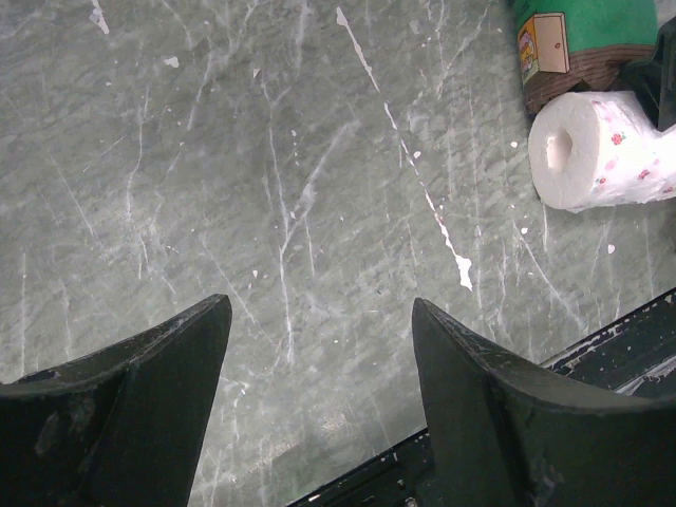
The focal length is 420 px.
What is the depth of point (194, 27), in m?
0.407
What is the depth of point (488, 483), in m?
0.066
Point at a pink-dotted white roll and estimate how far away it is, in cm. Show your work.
Position in the image: (597, 152)
Endpoints: (602, 93), (602, 205)
Apparent span = 205 − 93 = 112 px
Actual span ≈ 10.1 cm
Distance from the camera = focal length × actual span / apparent span = 420 × 10.1 / 112 = 37.9 cm
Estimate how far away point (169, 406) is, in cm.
10.0
